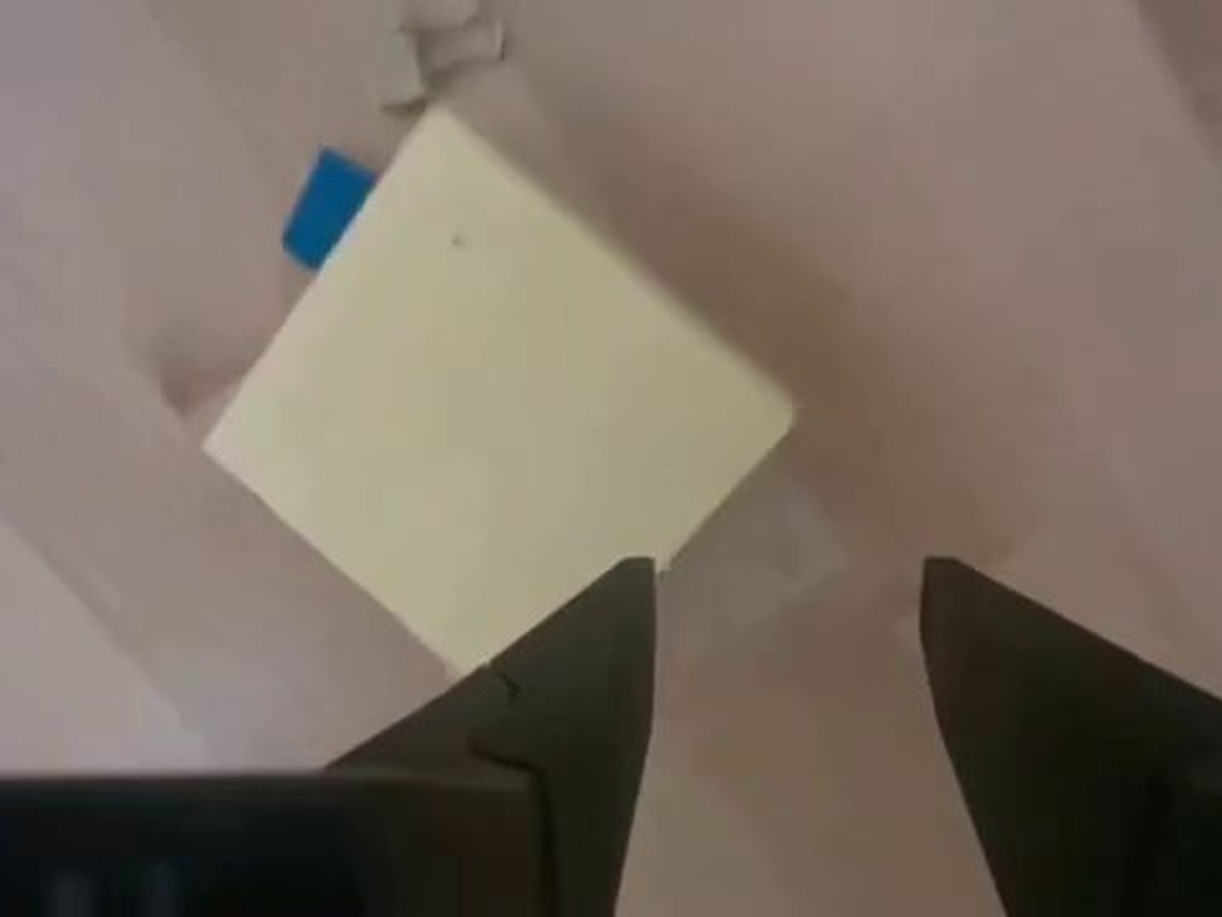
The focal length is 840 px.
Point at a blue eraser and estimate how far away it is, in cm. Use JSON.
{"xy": [337, 189], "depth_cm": 15.1}
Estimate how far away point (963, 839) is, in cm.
17.9
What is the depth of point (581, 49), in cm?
14.7
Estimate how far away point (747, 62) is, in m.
0.146
